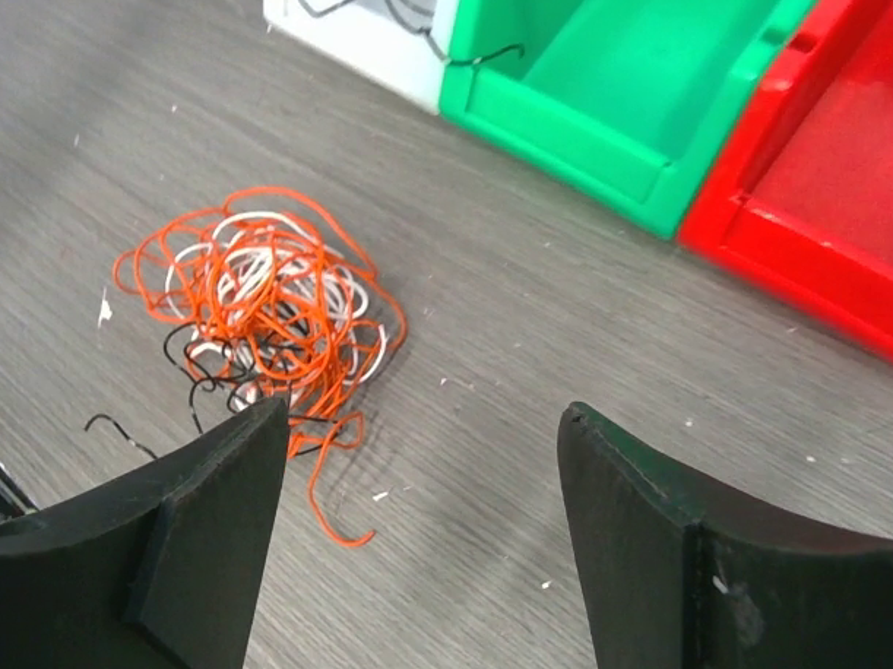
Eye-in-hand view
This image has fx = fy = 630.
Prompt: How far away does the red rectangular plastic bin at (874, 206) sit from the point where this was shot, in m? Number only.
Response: 0.256

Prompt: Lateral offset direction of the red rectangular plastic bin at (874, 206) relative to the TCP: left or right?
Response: right

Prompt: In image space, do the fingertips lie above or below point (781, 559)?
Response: above

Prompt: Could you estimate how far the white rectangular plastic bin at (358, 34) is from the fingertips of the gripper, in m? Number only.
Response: 0.225

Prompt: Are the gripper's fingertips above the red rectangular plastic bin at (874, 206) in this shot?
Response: no

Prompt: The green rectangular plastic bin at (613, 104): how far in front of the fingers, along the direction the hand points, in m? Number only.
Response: 0.194

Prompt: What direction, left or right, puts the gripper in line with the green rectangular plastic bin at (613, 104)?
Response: right

